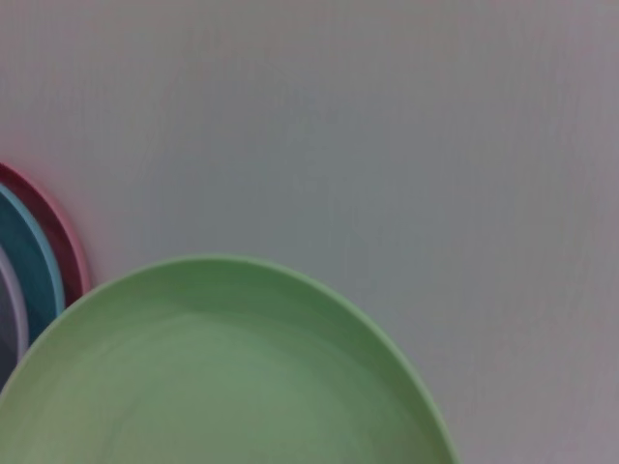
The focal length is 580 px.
sensor-to-spot at pixel [104, 197] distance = 40 cm.
sensor-to-spot at pixel [452, 304] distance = 34 cm.
sensor-to-spot at pixel [123, 238] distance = 40 cm.
sensor-to-spot at pixel [398, 340] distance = 35 cm.
sensor-to-spot at pixel [240, 36] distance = 34 cm.
sensor-to-spot at pixel [297, 133] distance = 34 cm.
camera-to-spot at pixel [144, 91] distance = 37 cm.
direct distance the spot at pixel [398, 340]–the spot at pixel [123, 238] = 20 cm.
